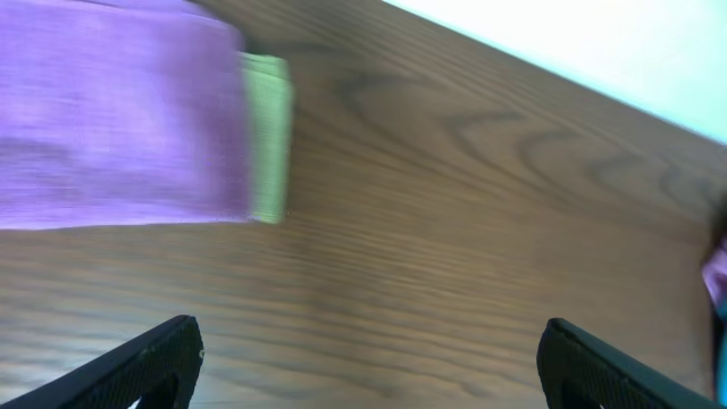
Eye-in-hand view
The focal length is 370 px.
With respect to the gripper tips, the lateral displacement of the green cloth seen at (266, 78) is 7.0 centimeters left.
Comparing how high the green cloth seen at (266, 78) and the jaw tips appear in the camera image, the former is higher.
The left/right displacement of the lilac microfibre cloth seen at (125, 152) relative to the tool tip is 13.2 centimeters left.
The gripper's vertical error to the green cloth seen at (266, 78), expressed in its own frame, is 3.8 centimeters up.
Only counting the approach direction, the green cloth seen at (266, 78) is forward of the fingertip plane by 20.2 centimeters.
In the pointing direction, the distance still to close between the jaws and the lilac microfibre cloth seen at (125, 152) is 12.2 centimeters.
